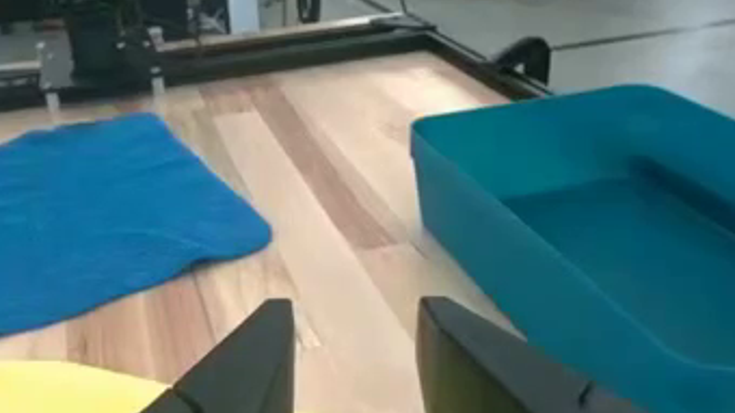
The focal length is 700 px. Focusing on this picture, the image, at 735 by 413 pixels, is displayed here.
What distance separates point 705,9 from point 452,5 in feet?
4.656

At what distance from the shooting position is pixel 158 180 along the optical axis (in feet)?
1.756

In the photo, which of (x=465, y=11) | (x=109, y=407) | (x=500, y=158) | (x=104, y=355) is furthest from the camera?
(x=465, y=11)

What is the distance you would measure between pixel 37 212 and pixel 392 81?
0.388 metres

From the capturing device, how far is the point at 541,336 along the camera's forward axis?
1.163ft

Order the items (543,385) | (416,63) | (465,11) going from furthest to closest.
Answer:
1. (465,11)
2. (416,63)
3. (543,385)

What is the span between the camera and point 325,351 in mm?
364

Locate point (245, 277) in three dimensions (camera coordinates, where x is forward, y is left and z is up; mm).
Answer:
(421, 75, -43)

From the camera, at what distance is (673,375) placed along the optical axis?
0.274 m

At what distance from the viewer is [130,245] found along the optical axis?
1.480 ft

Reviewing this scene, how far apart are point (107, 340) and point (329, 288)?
0.129 m

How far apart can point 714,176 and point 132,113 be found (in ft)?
1.617

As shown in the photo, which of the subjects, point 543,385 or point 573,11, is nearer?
point 543,385

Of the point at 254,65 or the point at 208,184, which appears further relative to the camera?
the point at 254,65

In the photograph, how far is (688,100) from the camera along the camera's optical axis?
1.610 ft

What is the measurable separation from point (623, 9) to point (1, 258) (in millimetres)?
4405

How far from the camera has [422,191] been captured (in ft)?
1.510

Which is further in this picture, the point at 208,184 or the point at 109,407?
the point at 208,184

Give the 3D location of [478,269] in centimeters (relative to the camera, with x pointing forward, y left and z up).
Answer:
(40.7, -6.1, -3.5)

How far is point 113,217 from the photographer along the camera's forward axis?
0.484 metres

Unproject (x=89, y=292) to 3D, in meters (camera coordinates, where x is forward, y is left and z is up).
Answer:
(0.404, 0.166, -0.052)

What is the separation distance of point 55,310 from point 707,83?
334.4 cm

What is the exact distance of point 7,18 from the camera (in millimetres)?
946
